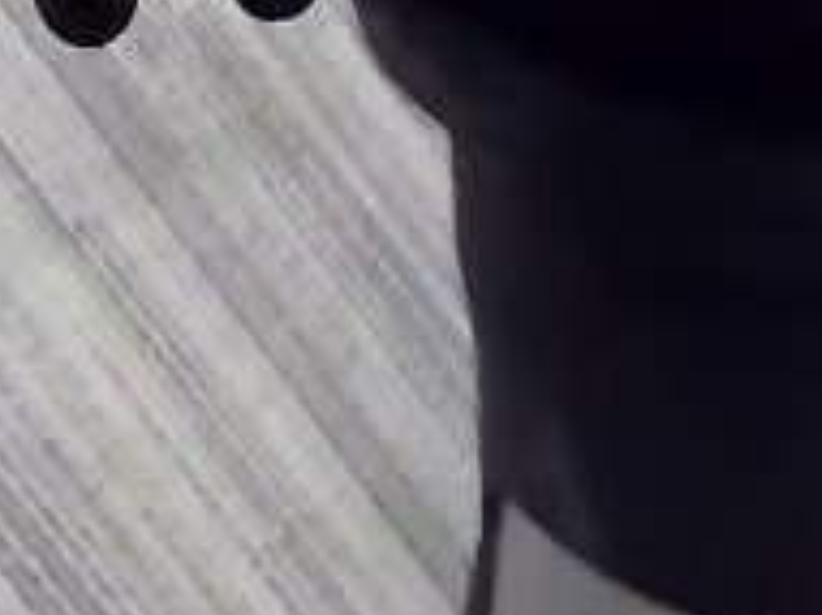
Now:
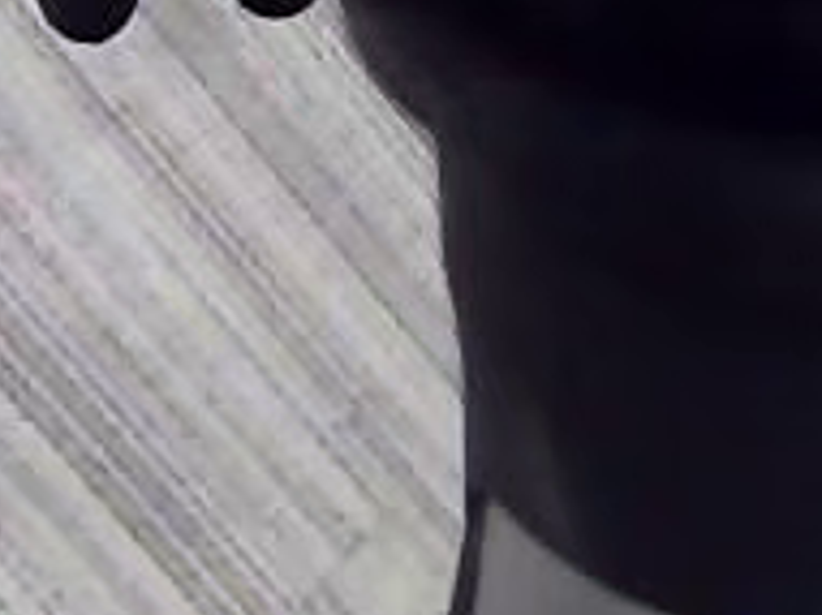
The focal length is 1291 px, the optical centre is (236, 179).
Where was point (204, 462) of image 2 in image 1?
[136, 579]
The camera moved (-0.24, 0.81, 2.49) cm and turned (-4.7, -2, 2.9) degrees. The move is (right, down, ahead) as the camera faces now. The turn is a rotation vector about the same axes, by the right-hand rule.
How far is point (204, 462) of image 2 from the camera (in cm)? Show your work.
Match in image 1: (136, 579)
Lens distortion: small
Corrected for the turn = (136, 579) rotated by (4.7, 2, -2.9) degrees = (200, 468)
Shift in y = 468 - 462 = 6 px, too small to triangulate
Estimated depth ~ 59.3 cm
